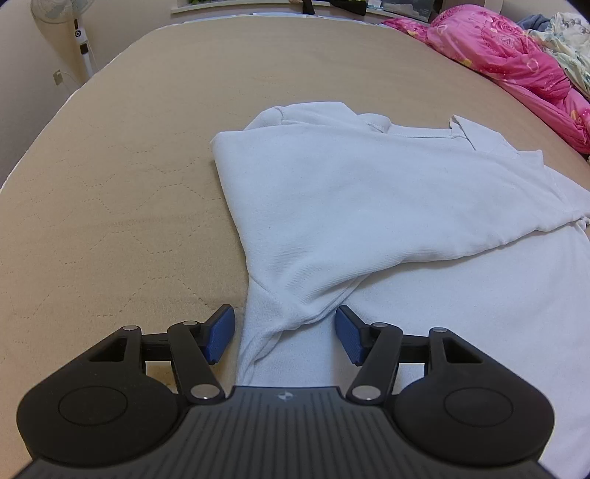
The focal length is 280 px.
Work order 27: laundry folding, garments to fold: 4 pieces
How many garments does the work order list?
4 pieces
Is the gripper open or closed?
The gripper is open, with its two fingers apart.
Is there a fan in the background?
Yes, part of a white fan is visible at the top left.
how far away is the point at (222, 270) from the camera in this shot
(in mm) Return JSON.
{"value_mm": 191}
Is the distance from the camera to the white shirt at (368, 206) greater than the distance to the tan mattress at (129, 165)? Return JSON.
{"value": false}
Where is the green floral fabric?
The floral fabric is pink, not green, and it is at the top right.
